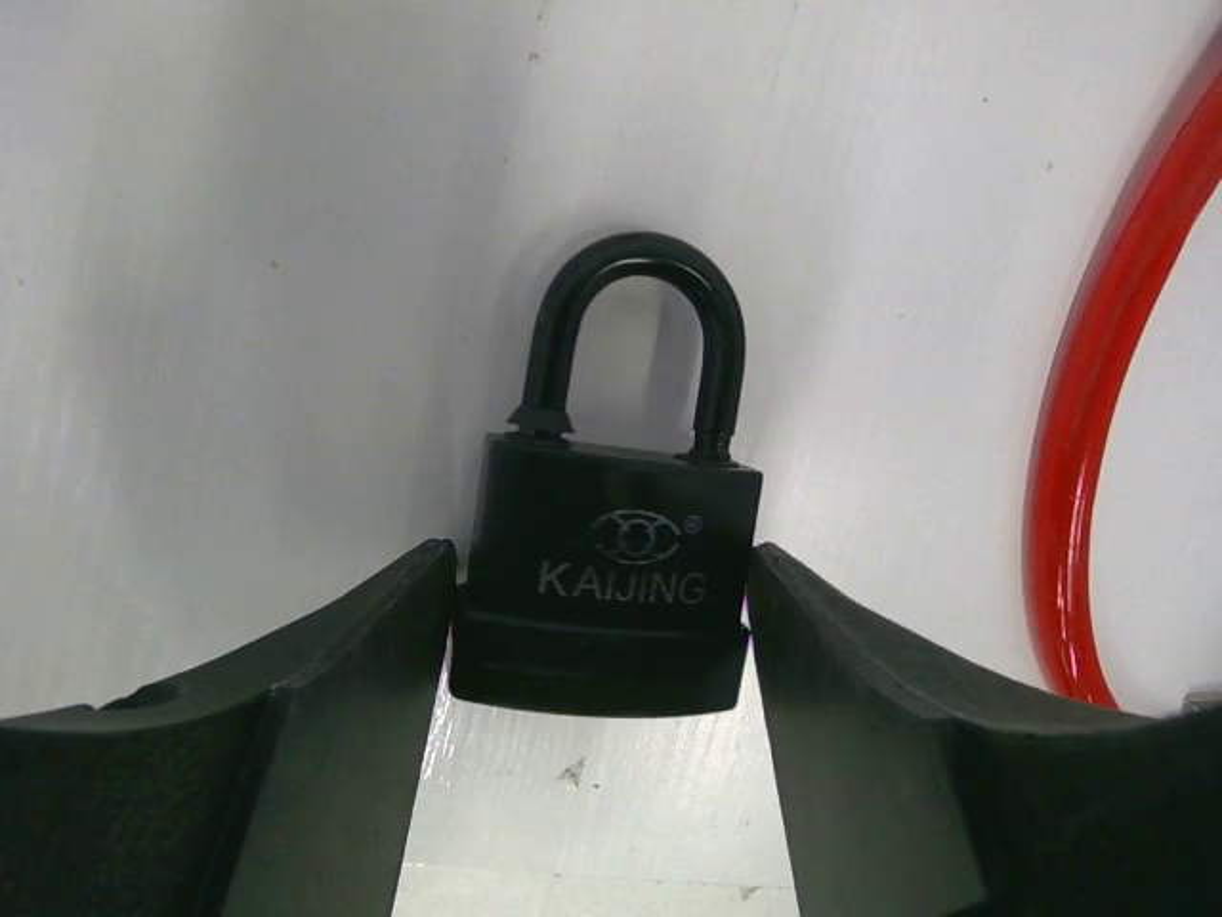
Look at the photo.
### What's the camera's distance to the shackle? (Unit: mm) Tell me briefly.
Somewhere near 134 mm.

### Width of the black padlock greater than 30 mm?
Yes.

### Give me the range from the camera to the black padlock. (Unit: mm) Answer in a sentence.
It's roughly 131 mm from the lens.

### Estimate, in the real 3D scene, the distance from the black padlock near <604, 587> to the shackle near <621, 256>. (Unit: mm) Tell me briefly.
Approximately 59 mm.

